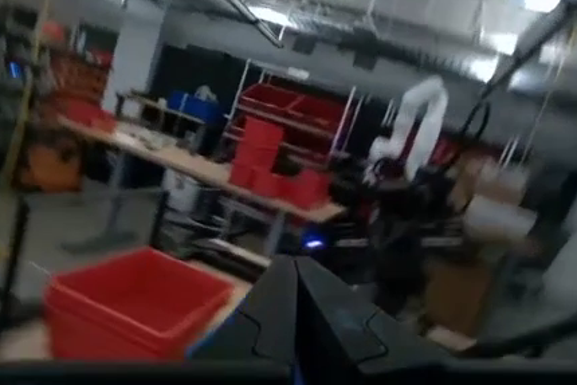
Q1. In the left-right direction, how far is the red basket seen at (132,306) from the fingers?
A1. Estimate: 14.3 cm to the left.

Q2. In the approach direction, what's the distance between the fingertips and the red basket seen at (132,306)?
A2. Estimated 29.1 cm.

